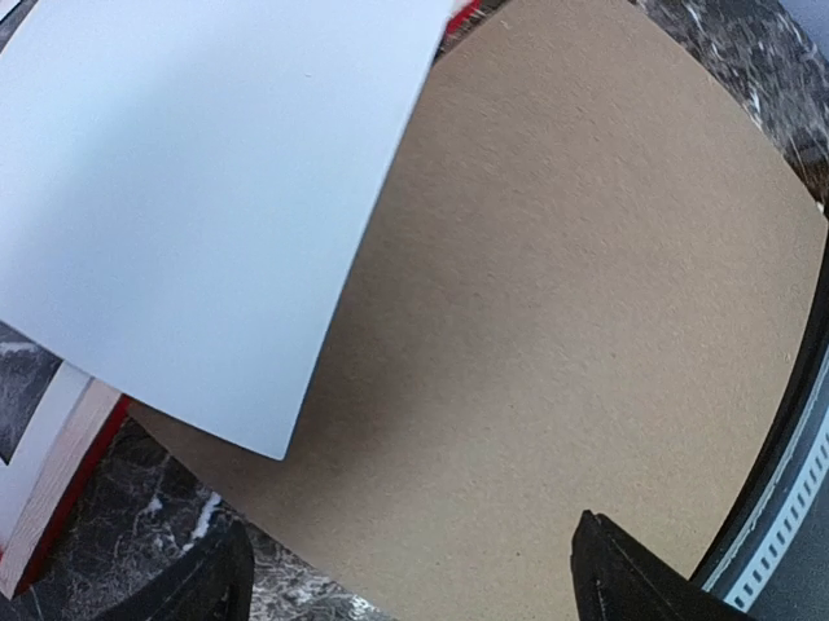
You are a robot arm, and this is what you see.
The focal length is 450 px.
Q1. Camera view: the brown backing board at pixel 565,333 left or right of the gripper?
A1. right

